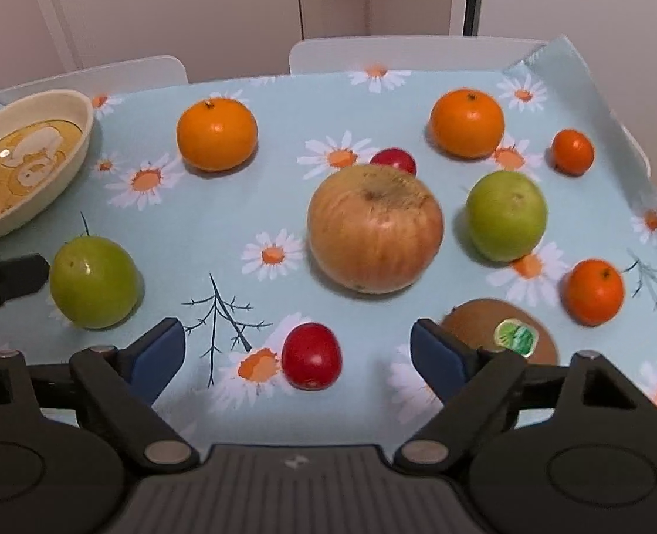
How far is point column 473, row 364 from me, looking through this camera?
[1] 163mm
[2] 107mm
Answer: 2
Estimate the camera's range to point column 571, row 162.
[1] 511mm
[2] 167mm
[3] 292mm
[4] 96mm
Answer: 3
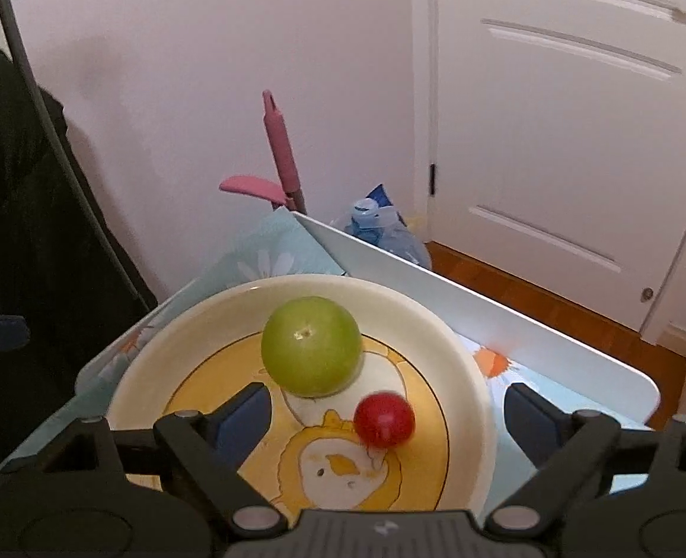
How far is point column 421, row 369 from me, looking through this camera?
[1] 119mm
[2] 487mm
[3] 984mm
[4] 241mm
Answer: 4
Estimate the camera's range to point column 147, row 351.
[1] 468mm
[2] 123mm
[3] 63mm
[4] 239mm
Answer: 4
